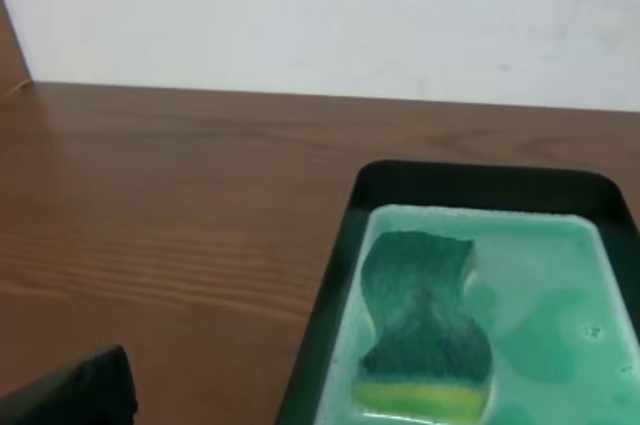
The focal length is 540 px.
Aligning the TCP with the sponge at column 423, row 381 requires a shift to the right.
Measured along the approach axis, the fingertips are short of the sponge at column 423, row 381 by 12 cm.
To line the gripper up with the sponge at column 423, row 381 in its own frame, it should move 2 cm right and 13 cm down.
